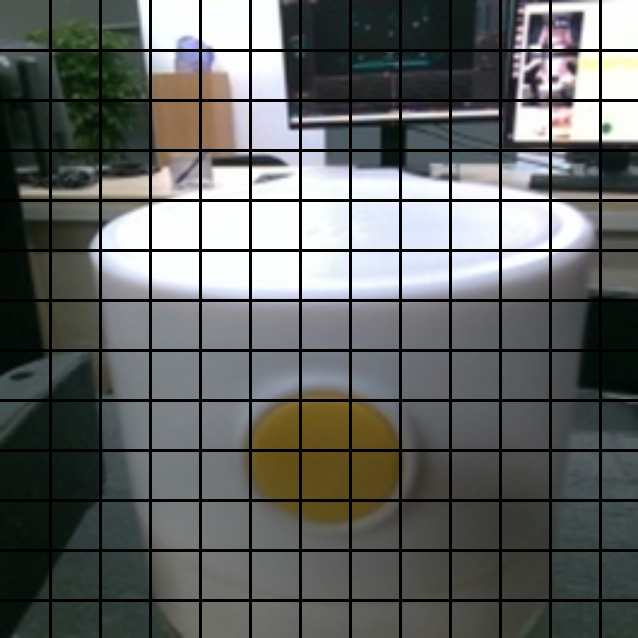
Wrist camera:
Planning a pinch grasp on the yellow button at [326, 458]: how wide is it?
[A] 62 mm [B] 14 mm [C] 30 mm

[B]

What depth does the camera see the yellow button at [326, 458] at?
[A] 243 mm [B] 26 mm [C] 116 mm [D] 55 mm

[D]

